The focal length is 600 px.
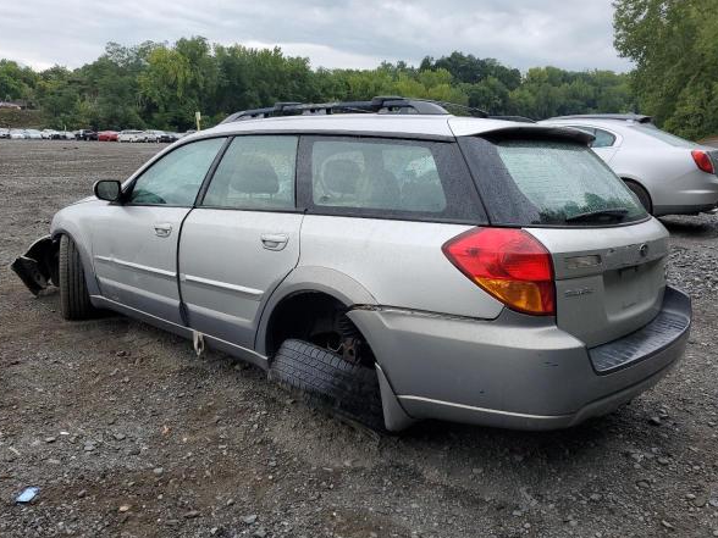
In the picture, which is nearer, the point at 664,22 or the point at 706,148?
the point at 706,148

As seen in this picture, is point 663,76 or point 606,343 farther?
point 663,76

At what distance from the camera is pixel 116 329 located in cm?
457

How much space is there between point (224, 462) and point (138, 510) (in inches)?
18.1

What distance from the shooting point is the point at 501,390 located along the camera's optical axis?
2.36 m

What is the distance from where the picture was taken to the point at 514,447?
9.69ft

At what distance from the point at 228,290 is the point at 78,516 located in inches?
51.7

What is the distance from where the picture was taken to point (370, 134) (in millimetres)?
2963

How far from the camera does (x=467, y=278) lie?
2.37m

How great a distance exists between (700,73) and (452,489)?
46866mm

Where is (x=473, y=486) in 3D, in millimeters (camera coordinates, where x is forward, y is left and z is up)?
(2661, -503, -959)

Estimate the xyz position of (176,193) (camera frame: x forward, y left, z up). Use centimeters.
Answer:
(385, 117, 48)

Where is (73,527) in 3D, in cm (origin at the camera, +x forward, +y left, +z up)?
(235, 112, -101)

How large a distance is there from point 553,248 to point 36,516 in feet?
7.59

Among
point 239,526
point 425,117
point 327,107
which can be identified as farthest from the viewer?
point 327,107

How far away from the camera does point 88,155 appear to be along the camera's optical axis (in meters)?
29.8

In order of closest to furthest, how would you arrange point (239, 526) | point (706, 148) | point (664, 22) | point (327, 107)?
point (239, 526), point (327, 107), point (706, 148), point (664, 22)

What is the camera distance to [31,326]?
4586 millimetres

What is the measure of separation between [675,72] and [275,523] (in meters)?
47.1

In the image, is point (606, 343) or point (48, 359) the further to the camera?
point (48, 359)

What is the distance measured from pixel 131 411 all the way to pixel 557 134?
2.68 meters

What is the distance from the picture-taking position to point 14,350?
161 inches

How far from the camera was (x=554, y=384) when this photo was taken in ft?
7.56
